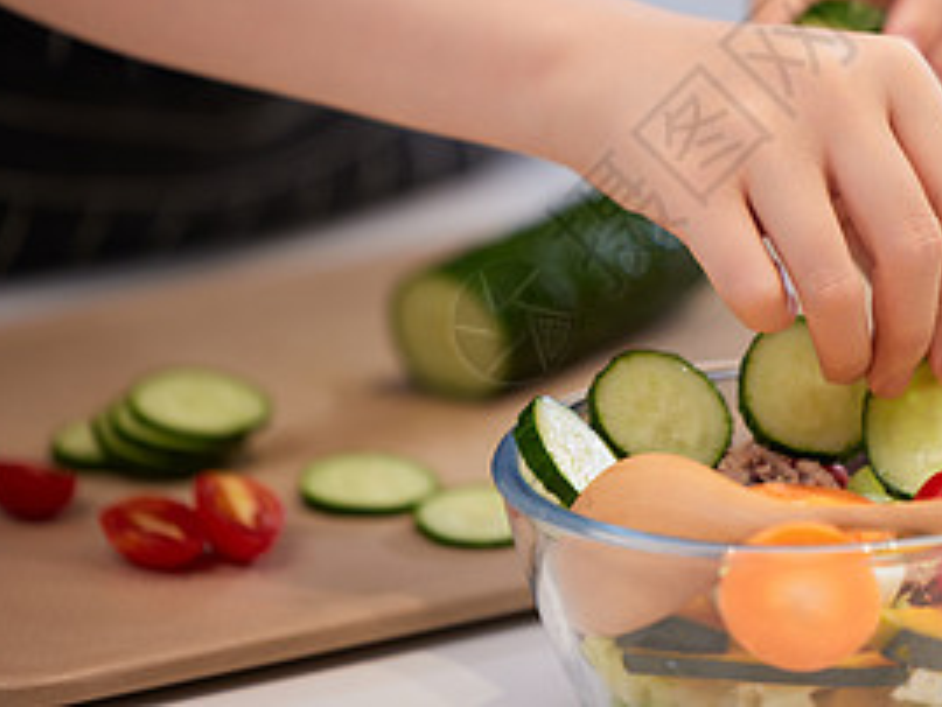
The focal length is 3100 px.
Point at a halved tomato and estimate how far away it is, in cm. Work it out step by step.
Pixel: (155, 533)
Opposite edges: (99, 516), (204, 547)
Size in the image = sqrt((204 - 99)^2 + (547 - 516)^2) = 109 px
Real size ≈ 3.6 cm
Depth = focal length * real size / size in the image = 3100 * 3.6 / 109 = 102.4 cm
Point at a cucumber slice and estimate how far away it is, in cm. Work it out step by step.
Pixel: (660, 407)
Opposite edges: (590, 386), (730, 432)
Size in the image = sqrt((730 - 590)^2 + (432 - 386)^2) = 147 px
Real size ≈ 4.3 cm
Depth = focal length * real size / size in the image = 3100 * 4.3 / 147 = 90.7 cm
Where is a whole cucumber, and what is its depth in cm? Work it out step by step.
Pixel: (551, 285)
Opposite edges: (411, 383), (880, 19)
Size in the image = sqrt((880 - 411)^2 + (383 - 19)^2) = 594 px
Real size ≈ 19.2 cm
Depth = focal length * real size / size in the image = 3100 * 19.2 / 594 = 100.2 cm
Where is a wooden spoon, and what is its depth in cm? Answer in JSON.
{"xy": [744, 509], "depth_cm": 83.3}
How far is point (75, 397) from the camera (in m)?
1.204
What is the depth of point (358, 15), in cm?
95.8
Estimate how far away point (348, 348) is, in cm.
125.7
